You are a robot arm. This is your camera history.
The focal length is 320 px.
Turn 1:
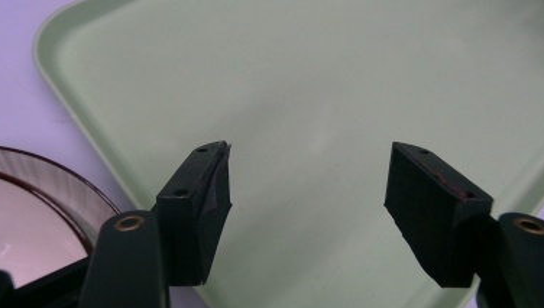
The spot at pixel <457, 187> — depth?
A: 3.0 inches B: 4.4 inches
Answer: A
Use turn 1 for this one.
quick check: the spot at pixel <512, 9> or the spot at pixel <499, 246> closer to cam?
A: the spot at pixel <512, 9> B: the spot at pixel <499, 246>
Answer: B
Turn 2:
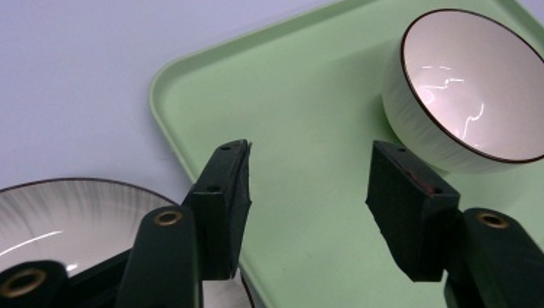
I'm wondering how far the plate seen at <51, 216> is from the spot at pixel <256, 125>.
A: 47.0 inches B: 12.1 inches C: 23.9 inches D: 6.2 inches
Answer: D
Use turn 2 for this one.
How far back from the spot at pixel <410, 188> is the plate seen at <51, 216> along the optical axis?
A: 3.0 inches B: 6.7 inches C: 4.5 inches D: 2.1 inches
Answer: C
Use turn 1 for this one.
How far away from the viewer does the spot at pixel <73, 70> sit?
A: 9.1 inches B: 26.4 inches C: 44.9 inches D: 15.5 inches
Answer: A
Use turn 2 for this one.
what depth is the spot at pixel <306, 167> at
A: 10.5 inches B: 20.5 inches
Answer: A
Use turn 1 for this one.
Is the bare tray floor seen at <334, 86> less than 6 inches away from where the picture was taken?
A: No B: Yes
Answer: A
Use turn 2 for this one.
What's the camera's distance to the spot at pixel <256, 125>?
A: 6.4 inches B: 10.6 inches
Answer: B
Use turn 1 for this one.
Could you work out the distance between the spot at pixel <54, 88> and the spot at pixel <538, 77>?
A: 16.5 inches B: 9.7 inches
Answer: A
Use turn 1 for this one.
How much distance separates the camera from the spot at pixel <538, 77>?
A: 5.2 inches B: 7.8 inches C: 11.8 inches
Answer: C
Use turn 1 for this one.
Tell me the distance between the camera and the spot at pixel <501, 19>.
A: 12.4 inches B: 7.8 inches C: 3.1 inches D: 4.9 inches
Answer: A
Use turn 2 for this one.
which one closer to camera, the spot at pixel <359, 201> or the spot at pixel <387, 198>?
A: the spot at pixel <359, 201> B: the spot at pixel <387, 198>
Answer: B
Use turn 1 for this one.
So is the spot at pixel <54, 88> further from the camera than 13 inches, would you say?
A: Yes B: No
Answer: B
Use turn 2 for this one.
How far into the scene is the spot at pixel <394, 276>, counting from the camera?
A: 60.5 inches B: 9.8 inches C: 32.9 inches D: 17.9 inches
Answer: B
